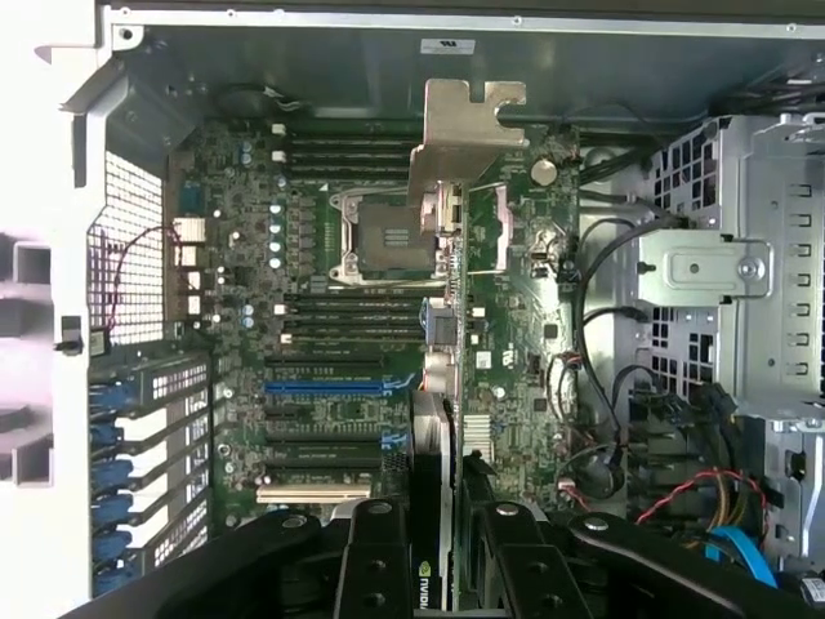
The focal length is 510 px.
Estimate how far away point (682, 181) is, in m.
0.361
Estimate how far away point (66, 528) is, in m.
0.242
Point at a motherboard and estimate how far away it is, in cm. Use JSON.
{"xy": [325, 286], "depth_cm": 39.1}
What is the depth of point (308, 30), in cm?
25.0
